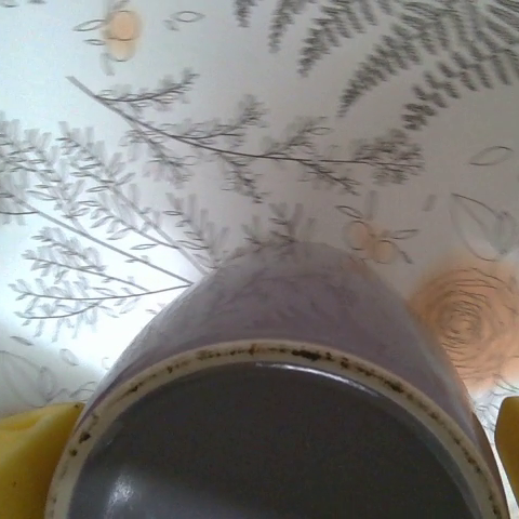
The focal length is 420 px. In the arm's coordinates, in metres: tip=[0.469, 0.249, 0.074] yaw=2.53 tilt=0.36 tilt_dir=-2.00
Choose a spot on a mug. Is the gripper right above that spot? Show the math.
Mug: at (284, 391)
Going straight down, the gripper lands at: (295, 420)
Gap right in the picture ≈ 0.001 m
Gap up in the picture ≈ 0.018 m
Picture right, in the arm's axes = (cos(yaw), sin(yaw)) = (cos(2.53), sin(2.53)) = (-0.819, 0.574)
Picture up, in the arm's axes = (-sin(yaw), cos(yaw)) = (-0.574, -0.819)
Move = gap right * picture right + gap up * picture up = 0.001 * (-0.819, 0.574) + 0.018 * (-0.574, -0.819) = (-0.011, -0.014) m
Target = tip + move = (0.469, 0.249) + (-0.011, -0.014) = (0.458, 0.235) m
Distance to move = sqrt((-0.011)^2 + (-0.014)^2) = 0.018 m
Lined up (within 0.02 m)? 0.018 < 0.02, so yes
